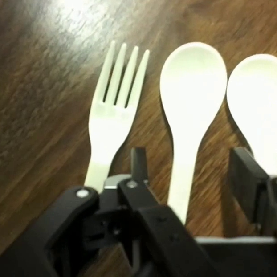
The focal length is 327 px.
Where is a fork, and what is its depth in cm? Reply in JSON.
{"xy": [111, 125], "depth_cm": 18.1}
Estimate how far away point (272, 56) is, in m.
0.19
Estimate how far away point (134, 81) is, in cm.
18.3
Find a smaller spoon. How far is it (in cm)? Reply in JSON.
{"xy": [259, 94], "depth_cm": 18.9}
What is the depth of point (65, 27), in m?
0.18
